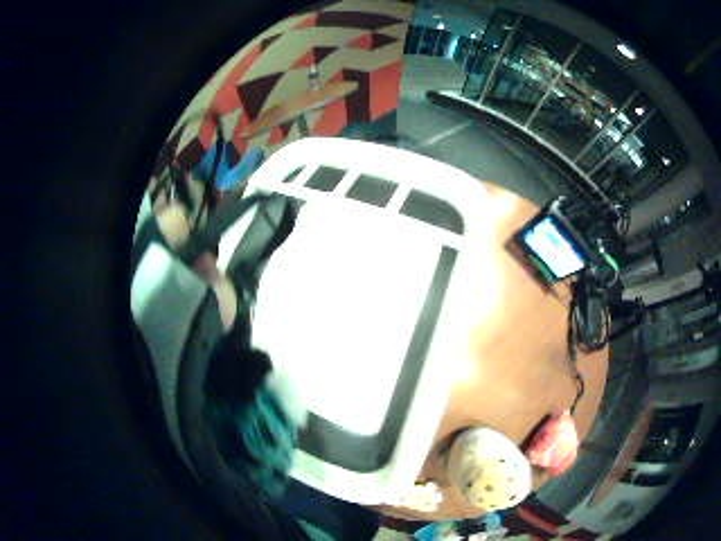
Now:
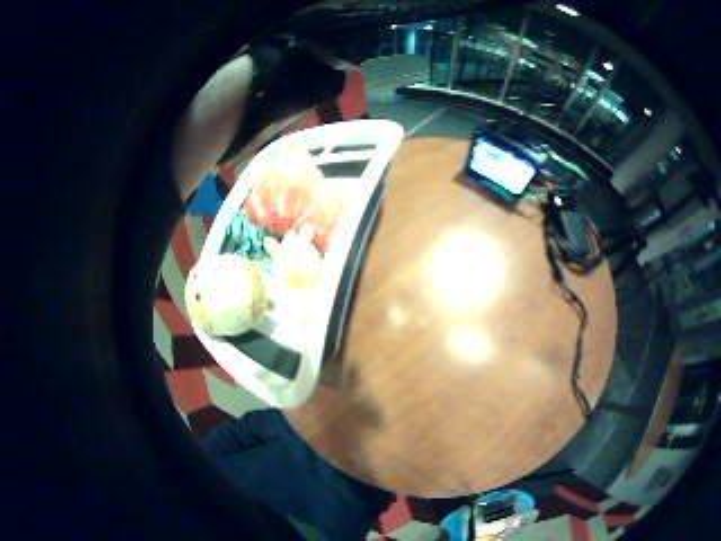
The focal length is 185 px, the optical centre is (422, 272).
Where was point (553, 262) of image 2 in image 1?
[570, 345]
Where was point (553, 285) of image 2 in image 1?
[565, 365]
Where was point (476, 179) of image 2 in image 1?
[527, 253]
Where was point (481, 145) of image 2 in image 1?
[545, 225]
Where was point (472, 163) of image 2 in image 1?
[527, 236]
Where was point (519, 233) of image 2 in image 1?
[550, 314]
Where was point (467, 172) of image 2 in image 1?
[520, 244]
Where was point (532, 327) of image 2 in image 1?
[542, 401]
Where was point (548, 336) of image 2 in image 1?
[551, 407]
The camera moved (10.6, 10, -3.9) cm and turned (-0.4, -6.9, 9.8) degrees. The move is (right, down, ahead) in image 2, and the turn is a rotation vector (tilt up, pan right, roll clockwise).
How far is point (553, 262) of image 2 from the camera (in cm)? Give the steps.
Same point in image 1: (570, 345)
Lens distortion: too large to triangulate
Depth ≈ 26.6 cm
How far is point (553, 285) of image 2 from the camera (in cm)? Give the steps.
Same point in image 1: (565, 365)
Lens distortion: too large to triangulate
Depth ≈ 25.3 cm
